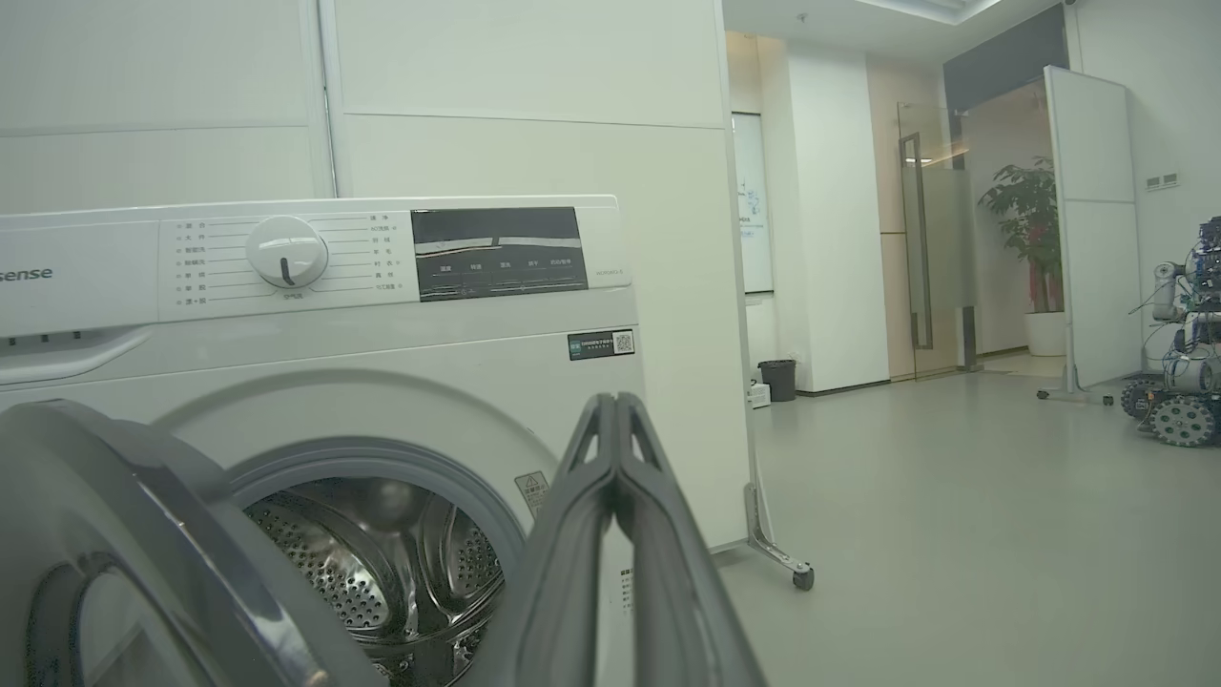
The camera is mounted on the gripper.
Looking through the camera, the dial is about 31.6 cm away.
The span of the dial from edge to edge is 5.1 cm.
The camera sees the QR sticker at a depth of 40.6 cm.
